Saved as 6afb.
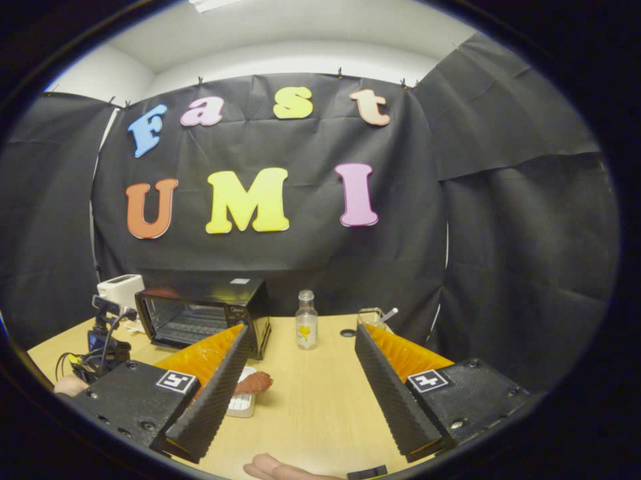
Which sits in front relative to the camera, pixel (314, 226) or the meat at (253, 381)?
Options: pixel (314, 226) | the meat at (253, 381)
the meat at (253, 381)
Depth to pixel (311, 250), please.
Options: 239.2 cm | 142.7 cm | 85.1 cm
85.1 cm
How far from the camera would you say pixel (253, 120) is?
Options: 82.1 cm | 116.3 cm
82.1 cm
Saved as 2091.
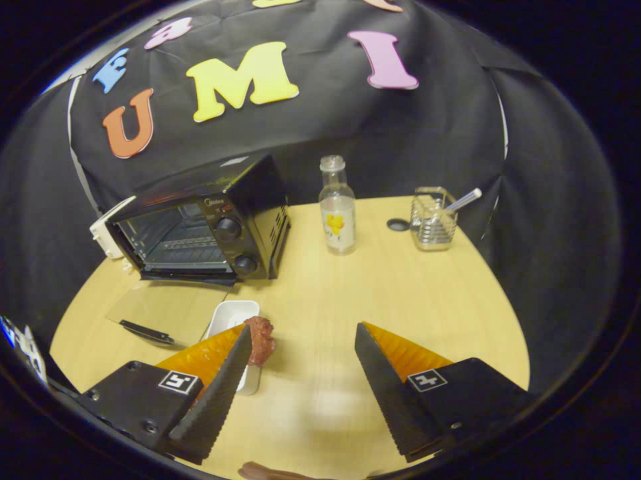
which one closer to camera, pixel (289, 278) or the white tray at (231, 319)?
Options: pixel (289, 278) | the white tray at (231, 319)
the white tray at (231, 319)
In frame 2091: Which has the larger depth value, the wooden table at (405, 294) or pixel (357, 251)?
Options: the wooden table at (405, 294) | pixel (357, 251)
pixel (357, 251)
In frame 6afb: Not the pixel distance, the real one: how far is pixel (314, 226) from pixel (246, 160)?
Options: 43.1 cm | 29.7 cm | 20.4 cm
43.1 cm
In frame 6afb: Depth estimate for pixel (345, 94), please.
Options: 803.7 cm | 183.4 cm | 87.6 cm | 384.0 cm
87.6 cm
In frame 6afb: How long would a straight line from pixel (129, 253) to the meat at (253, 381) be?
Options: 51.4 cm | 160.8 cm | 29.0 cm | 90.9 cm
90.9 cm
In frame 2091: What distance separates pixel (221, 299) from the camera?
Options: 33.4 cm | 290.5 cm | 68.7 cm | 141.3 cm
33.4 cm
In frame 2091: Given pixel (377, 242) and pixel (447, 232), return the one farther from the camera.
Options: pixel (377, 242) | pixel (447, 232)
pixel (377, 242)
